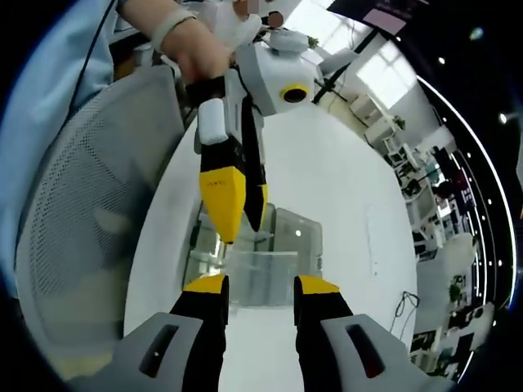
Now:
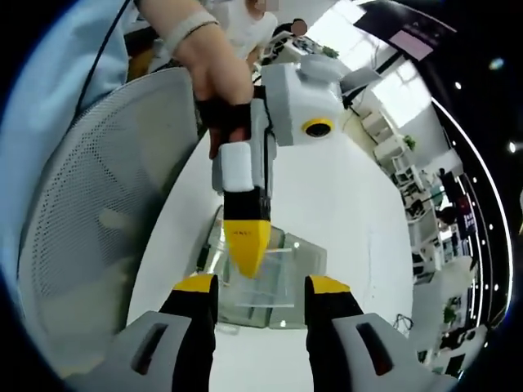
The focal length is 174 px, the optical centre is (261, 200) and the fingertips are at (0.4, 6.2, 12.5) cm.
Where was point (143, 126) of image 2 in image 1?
[131, 121]
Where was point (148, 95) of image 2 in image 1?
[134, 92]
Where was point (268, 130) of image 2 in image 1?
[249, 101]
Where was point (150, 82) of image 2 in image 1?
[136, 79]
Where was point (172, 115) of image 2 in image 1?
[157, 109]
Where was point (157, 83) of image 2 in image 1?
[142, 80]
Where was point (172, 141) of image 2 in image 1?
[160, 136]
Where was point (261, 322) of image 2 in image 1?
[259, 300]
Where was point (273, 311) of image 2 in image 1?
[271, 289]
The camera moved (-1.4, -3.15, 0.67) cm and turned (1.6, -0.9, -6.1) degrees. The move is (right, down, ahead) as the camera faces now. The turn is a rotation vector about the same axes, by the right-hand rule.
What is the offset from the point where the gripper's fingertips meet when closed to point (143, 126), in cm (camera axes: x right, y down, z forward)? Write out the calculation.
In image 1: (131, 121)
Lens distortion: too large to triangulate
Depth by eye: about 18.7 cm
Right of the camera: about -16.7 cm
Down from the camera: about -10.3 cm
Offset = (right, down, depth) - fingertips = (-16.7, -10.3, 18.7) - (0.4, 6.2, 12.5) = (-17.1, -16.5, 6.2) cm
Would the fingertips close on that exact spot? no
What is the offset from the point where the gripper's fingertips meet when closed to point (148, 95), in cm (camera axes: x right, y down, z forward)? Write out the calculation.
In image 1: (134, 92)
Lens distortion: too large to triangulate
Depth by eye: about 16.4 cm
Right of the camera: about -15.2 cm
Down from the camera: about -14.0 cm
Offset = (right, down, depth) - fingertips = (-15.2, -14.0, 16.4) - (0.4, 6.2, 12.5) = (-15.6, -20.2, 3.9) cm
Would the fingertips close on that exact spot? no
